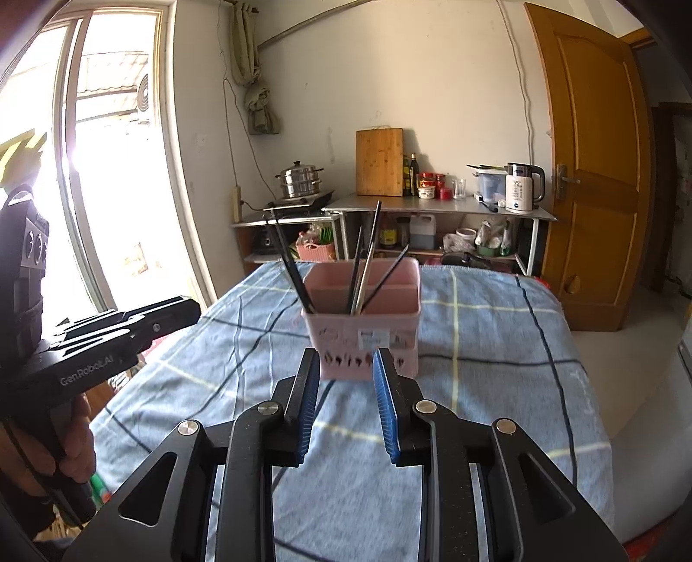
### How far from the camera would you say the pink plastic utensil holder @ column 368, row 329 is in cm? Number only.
32

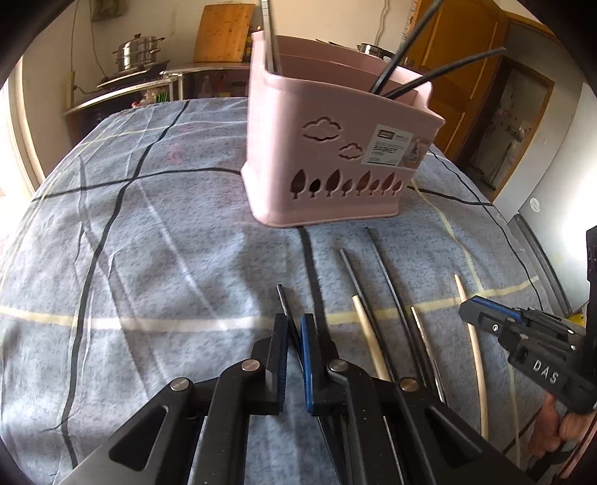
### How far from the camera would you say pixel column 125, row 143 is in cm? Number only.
23

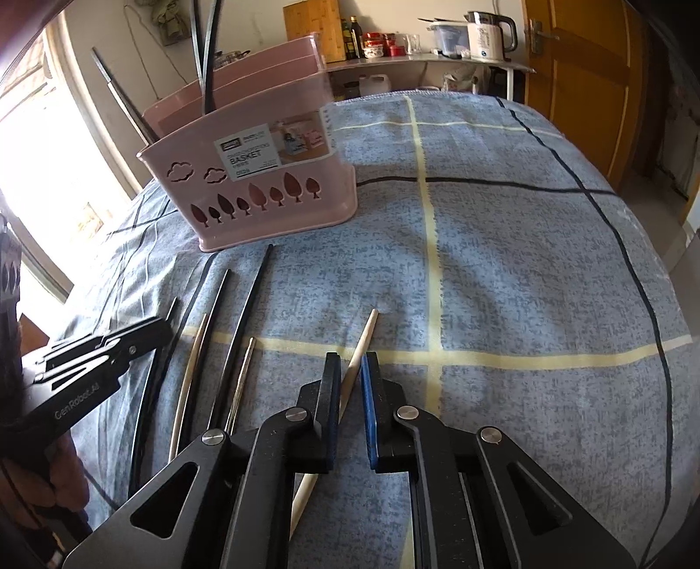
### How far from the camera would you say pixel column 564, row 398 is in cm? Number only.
9

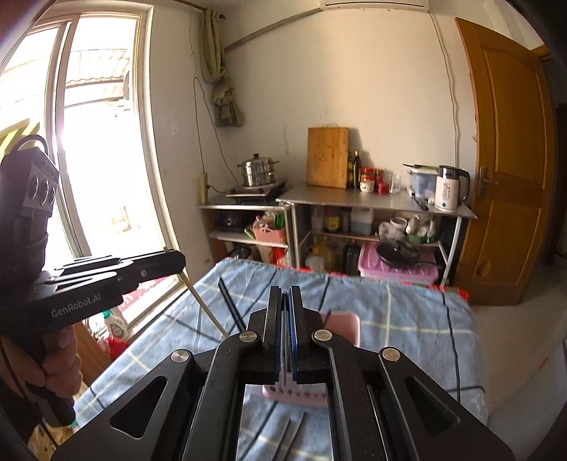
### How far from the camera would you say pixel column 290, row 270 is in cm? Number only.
66

